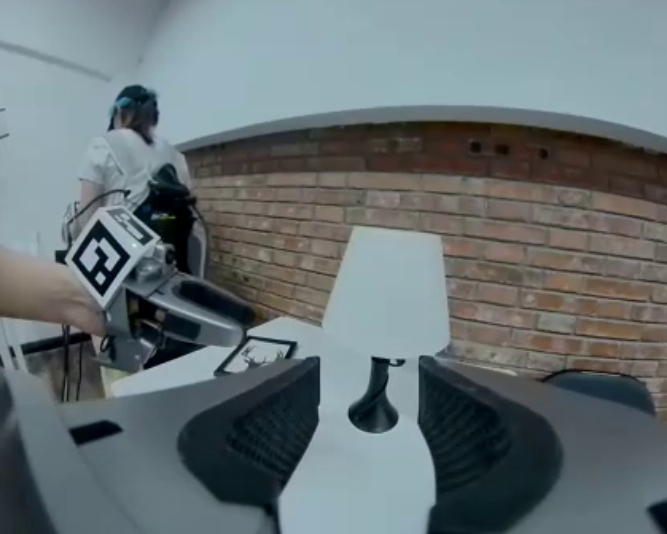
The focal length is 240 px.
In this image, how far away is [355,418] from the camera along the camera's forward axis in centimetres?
42.6

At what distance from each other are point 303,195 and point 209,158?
2.123ft

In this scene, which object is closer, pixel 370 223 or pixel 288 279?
pixel 370 223

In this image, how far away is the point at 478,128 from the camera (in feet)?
1.718

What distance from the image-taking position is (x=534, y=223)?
0.492m

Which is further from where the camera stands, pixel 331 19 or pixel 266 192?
pixel 266 192

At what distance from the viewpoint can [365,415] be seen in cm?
41.9

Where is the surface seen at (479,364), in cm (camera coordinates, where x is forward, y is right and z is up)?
(60.3, 41.3, -29.5)

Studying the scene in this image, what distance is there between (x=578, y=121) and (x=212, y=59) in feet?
4.644

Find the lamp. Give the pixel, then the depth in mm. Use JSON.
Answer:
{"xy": [387, 295], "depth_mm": 326}

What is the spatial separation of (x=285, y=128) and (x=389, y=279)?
70.9 cm

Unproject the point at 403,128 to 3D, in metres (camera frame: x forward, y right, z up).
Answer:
(0.628, 0.204, 0.418)

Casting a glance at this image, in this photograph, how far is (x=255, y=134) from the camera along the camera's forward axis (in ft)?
2.790

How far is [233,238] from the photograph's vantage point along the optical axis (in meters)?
1.033

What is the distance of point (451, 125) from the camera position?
0.559 m

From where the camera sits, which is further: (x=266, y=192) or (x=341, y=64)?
(x=266, y=192)

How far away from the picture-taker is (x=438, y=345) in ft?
1.076

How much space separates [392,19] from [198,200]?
3.793ft
